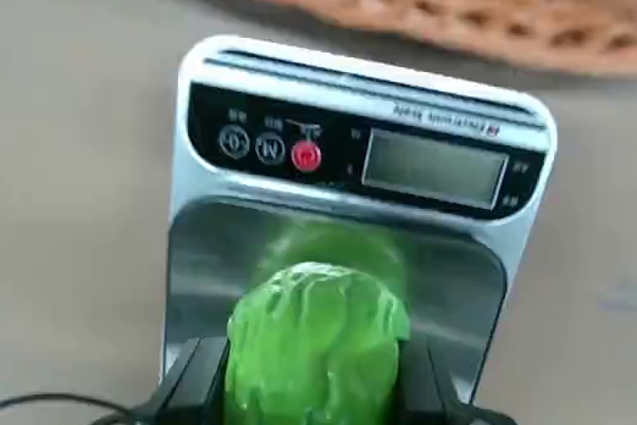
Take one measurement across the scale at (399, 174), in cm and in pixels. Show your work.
Real size ≈ 14.7 cm
Edge pixels: (171, 201), (527, 235)
Apparent size = sqrt((527 - 171)^2 + (235 - 201)^2) = 358 px
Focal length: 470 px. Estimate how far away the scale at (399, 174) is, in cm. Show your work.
Depth = focal length * real size / apparent size = 470 * 14.7 / 358 = 19.3 cm
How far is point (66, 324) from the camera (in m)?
0.24
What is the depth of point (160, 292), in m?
0.23
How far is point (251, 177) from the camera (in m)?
0.19
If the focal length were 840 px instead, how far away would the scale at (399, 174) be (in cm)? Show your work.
Depth = focal length * real size / apparent size = 840 * 14.7 / 358 = 34.5 cm
